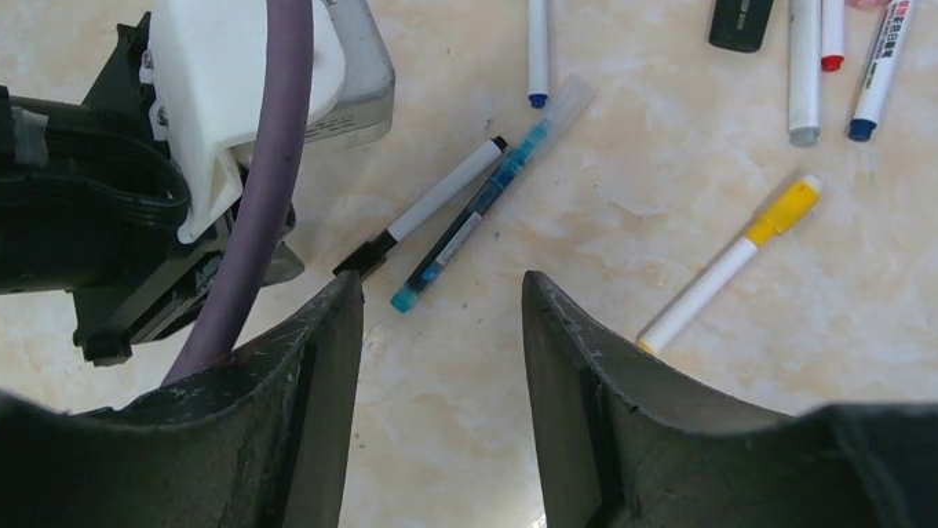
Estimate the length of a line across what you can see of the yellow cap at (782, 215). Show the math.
True span ≈ 3.9 cm
Edge pixels: (755, 243), (817, 181)
Span in pixels = √((817 - 755)² + (243 - 181)²) = 88 px
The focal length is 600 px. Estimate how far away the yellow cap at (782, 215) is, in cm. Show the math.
Distance = focal length · true span / span in pixels = 600 · 3.9 / 88 = 26.6 cm
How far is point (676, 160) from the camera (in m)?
0.286
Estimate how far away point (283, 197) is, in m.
0.104
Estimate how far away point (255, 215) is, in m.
0.103
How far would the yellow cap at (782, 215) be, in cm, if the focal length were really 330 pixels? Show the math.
Distance = focal length · true span / span in pixels = 330 · 3.9 / 88 = 14.6 cm
